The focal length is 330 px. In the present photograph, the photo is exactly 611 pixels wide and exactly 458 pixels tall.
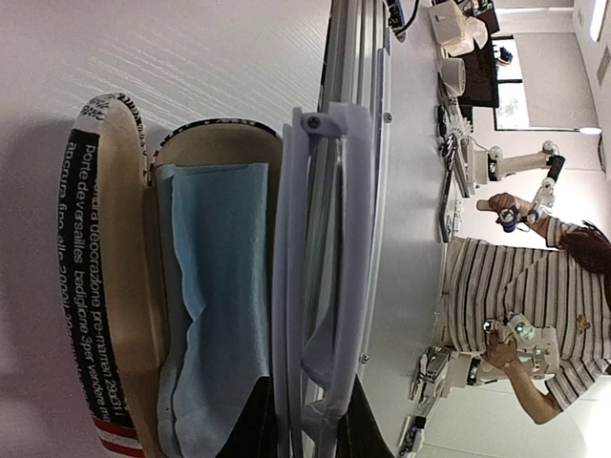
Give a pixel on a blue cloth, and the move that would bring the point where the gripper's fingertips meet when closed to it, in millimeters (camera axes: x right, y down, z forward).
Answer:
(210, 316), offset (-36, -14, 37)

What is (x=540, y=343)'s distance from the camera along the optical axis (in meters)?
0.662

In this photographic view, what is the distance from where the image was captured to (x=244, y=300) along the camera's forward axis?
0.420ft

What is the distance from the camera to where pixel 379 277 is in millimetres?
324

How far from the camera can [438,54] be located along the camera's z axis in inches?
25.31

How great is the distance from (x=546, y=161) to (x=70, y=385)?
3.720 ft

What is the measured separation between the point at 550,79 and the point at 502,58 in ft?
8.244

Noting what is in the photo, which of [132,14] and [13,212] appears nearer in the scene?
[13,212]

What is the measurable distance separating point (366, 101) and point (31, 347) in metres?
0.302

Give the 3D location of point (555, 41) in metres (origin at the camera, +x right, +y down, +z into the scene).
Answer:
(3.897, -2.743, 3.279)

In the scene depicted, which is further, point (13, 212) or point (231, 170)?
point (231, 170)

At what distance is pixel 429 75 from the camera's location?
21.37 inches

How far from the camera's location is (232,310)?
129 mm

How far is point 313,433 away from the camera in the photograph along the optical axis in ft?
0.236

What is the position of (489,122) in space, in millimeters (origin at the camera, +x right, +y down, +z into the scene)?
(2873, -1504, 4114)

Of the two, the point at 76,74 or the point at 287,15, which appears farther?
the point at 287,15

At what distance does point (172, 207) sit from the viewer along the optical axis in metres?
0.117

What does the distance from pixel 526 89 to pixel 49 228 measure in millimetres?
5257
